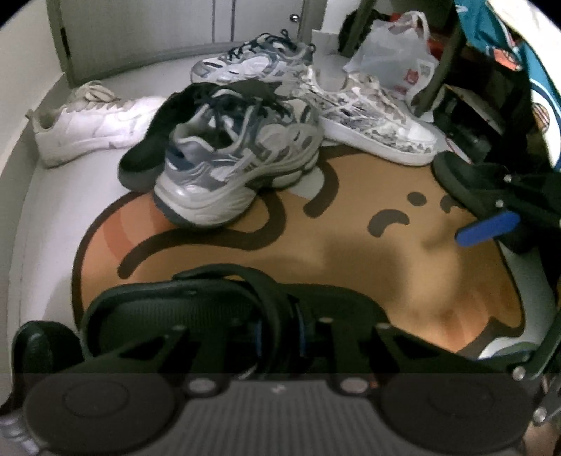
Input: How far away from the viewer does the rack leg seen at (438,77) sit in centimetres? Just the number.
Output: 41.2
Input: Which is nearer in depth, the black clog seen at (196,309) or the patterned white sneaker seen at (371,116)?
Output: black clog
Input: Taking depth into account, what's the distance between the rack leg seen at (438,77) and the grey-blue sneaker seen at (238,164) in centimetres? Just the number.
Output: 53.4
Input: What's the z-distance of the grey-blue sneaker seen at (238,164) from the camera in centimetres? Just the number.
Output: 24.3
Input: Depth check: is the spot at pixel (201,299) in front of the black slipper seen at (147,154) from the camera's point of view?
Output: Yes.
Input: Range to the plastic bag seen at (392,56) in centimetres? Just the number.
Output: 44.7
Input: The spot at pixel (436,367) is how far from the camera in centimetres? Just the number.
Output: 6.1
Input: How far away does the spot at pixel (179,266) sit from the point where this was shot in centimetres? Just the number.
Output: 26.6
